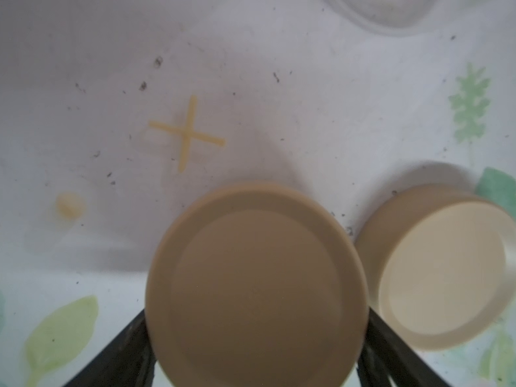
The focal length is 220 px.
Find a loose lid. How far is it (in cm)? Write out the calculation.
Position in the image: (441, 269)
Opposite edges: (386, 202), (494, 320)
Size in pixels = √((494 − 386)² + (320 − 202)²) = 160 px
Real size ≈ 8.7 cm
Depth = focal length × real size ÷ size in pixels = 220 × 8.7 ÷ 160 = 12.0 cm
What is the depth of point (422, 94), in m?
0.104
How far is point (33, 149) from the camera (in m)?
0.093
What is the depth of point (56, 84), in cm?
8.9
